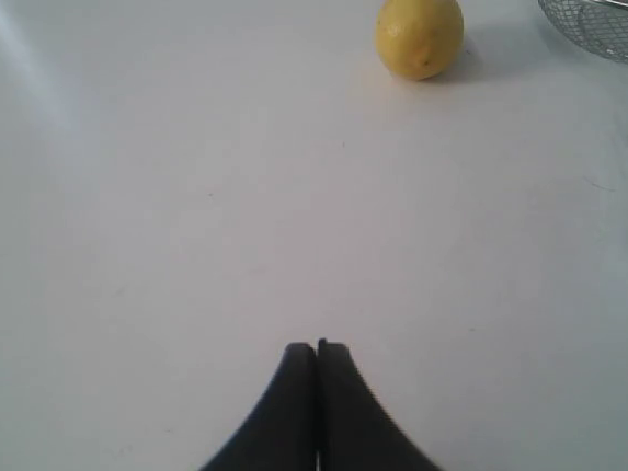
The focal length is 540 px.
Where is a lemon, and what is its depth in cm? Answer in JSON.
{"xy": [418, 32], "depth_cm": 32.0}
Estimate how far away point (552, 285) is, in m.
0.24
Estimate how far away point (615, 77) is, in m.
0.33
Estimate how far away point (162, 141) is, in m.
0.36
